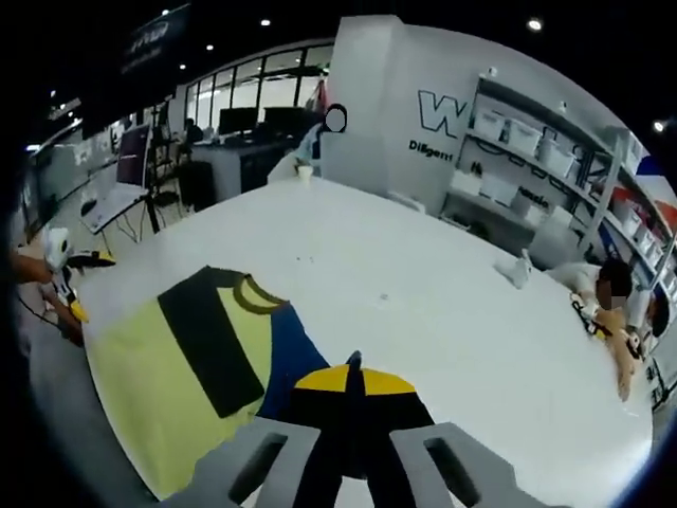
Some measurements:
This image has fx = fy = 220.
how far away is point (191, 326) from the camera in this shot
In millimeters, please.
Its depth is about 328mm.

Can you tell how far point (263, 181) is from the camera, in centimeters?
220.5cm from the camera.

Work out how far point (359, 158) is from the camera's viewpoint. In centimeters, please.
121.6cm or so.

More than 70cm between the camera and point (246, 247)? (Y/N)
N

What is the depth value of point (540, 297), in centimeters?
About 58.0cm from the camera.

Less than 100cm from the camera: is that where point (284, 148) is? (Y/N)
N

